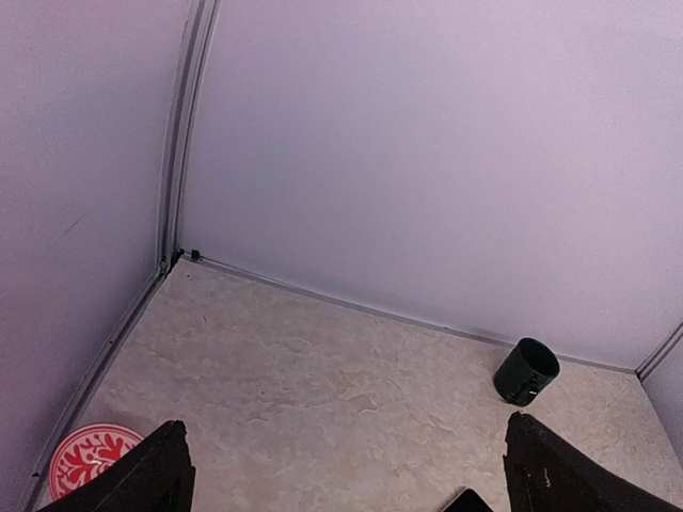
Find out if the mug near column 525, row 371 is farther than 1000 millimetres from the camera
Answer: No
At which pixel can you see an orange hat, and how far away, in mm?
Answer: I don't see the orange hat anywhere in the frame.
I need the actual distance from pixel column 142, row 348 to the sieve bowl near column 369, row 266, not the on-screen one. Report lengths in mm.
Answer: I don't see any sieve bowl in this image.
